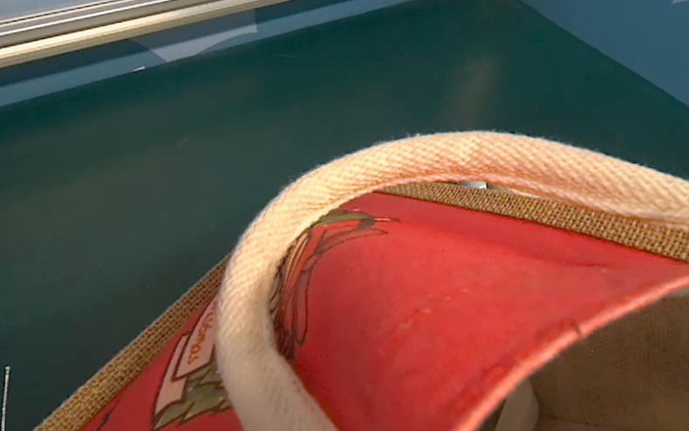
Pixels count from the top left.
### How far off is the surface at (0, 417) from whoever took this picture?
14.7 inches

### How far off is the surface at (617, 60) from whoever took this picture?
32.1 inches

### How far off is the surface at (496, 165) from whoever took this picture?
6.6 inches

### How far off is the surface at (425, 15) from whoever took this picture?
30.2 inches

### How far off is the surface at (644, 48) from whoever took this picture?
30.4 inches

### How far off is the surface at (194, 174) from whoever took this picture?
20.6 inches

